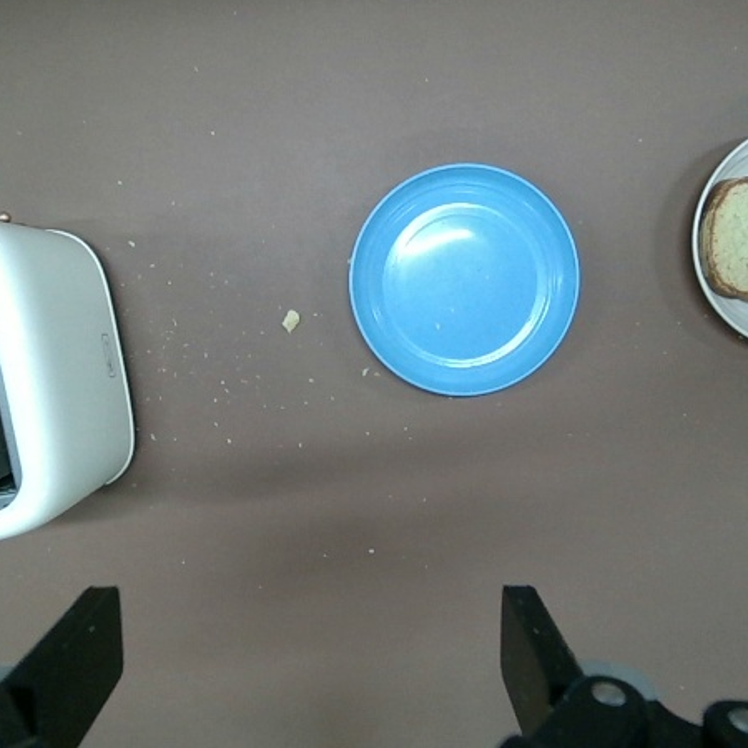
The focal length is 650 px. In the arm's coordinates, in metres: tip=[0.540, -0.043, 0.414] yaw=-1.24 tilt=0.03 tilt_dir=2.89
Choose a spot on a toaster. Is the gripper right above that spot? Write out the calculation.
Toaster: at (4, 300)
Going straight down, the gripper lands at: (351, 371)
Offset right in the picture ≈ -0.225 m
Offset up in the picture ≈ 0.073 m
Picture right, in the arm's axes = (cos(yaw), sin(yaw)) = (cos(-1.24), sin(-1.24)) = (0.325, -0.946)
Picture up, in the arm's axes = (-sin(yaw), cos(yaw)) = (0.946, 0.325)
Move = offset right · picture right + offset up · picture up = -0.225 · (0.325, -0.946) + 0.073 · (0.946, 0.325) = (-0.004, 0.237) m
Target = tip + move = (0.540, -0.043) + (-0.004, 0.237) = (0.536, 0.194) m
Length of the move = √((-0.004)² + 0.237²) = 0.237 m
Lined up (within 0.02 m)? 0.237 ≥ 0.02, so no
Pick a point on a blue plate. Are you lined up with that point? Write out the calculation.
Blue plate: at (466, 258)
Going straight down, the gripper lands at: (351, 371)
Offset right in the picture ≈ 0.103 m
Offset up in the picture ≈ 0.099 m
Picture right, in the arm's axes = (cos(yaw), sin(yaw)) = (cos(-1.24), sin(-1.24)) = (0.325, -0.946)
Picture up, in the arm's axes = (-sin(yaw), cos(yaw)) = (0.946, 0.325)
Move = offset right · picture right + offset up · picture up = 0.103 · (0.325, -0.946) + 0.099 · (0.946, 0.325) = (0.127, -0.065) m
Target = tip + move = (0.540, -0.043) + (0.127, -0.065) = (0.667, -0.108) m
Length of the move = √(0.127² + (-0.065)²) = 0.143 m
Lined up (within 0.02 m)? 0.143 ≥ 0.02, so no
